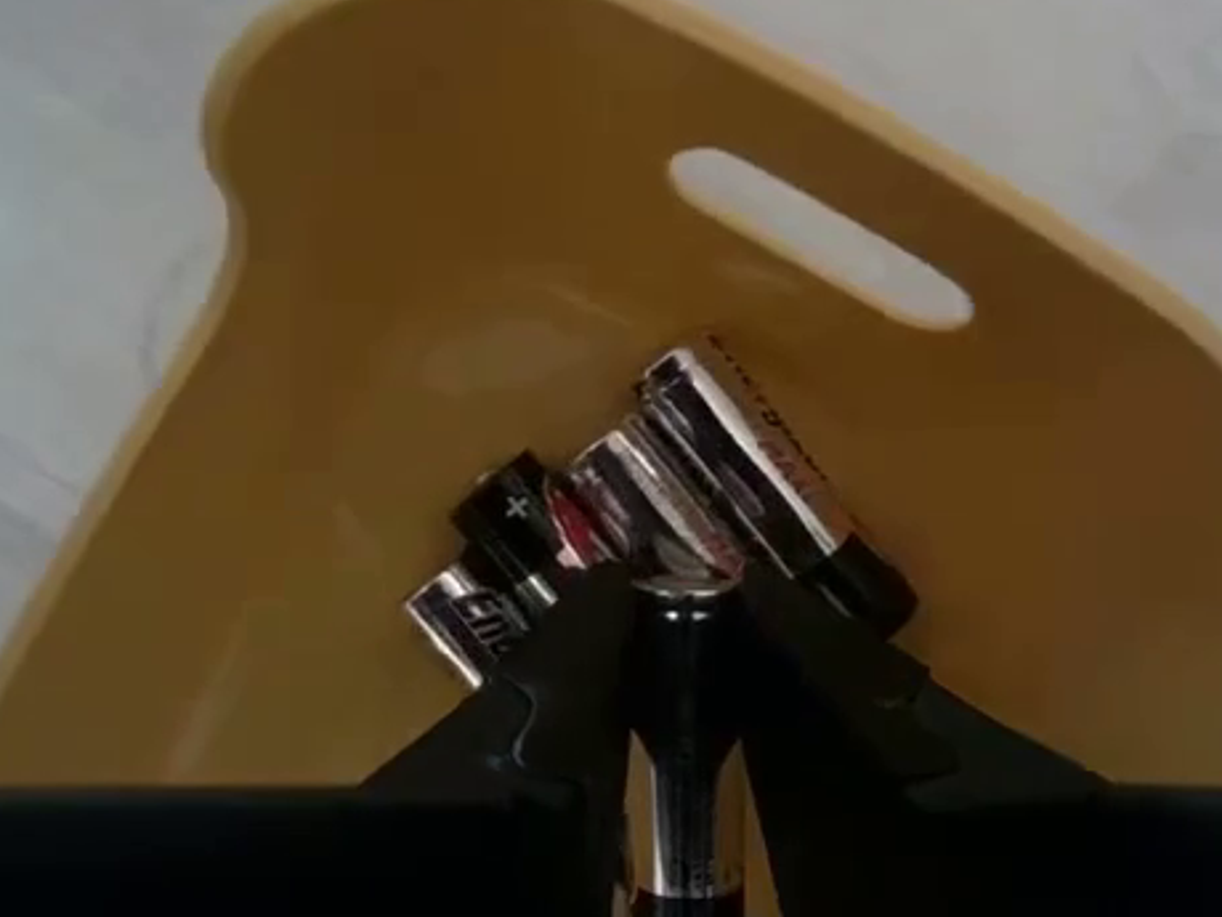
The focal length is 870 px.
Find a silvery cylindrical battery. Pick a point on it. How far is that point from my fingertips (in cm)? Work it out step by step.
Where the fingertips would meet: pixel (678, 594), depth ≈ 10.9 cm
Silvery cylindrical battery: pixel (707, 410), depth ≈ 11.3 cm
Forward = object depth - fingertip depth = 11.3 - 10.9 = 0.4 cm
Right of the fingertips ≈ 0.4 cm
Down from the fingertips ≈ -2.3 cm
Total distance = √(forward² + right² + down²) = √(0.4² + 0.4² + (-2.3)²) = 2.4 cm
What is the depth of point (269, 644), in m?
0.12
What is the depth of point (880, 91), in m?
0.13
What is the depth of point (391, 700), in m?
0.12
